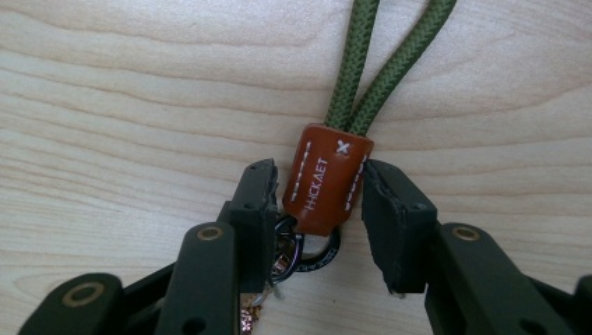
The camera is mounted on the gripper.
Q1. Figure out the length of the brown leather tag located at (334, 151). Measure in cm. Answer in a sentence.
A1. In real life, the brown leather tag located at (334, 151) is about 3.1 centimetres long.

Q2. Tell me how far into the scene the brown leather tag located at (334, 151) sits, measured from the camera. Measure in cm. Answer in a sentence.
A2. In camera coordinates, the brown leather tag located at (334, 151) has a depth of 8.3 centimetres.

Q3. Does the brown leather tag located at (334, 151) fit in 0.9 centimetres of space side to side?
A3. no

